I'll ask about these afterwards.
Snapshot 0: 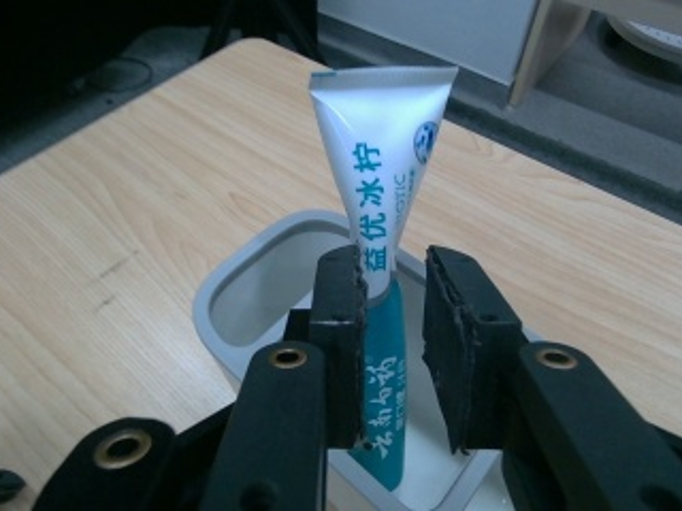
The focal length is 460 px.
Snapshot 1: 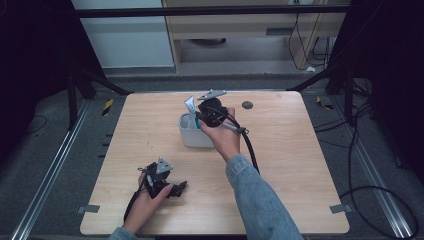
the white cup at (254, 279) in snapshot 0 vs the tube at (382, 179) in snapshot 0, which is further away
The white cup.

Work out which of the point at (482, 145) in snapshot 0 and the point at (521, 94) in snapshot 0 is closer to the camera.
The point at (482, 145) in snapshot 0.

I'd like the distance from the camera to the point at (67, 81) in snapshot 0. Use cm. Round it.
139 cm.

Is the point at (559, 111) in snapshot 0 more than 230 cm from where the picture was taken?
No.

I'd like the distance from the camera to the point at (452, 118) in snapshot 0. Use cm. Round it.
136 cm.

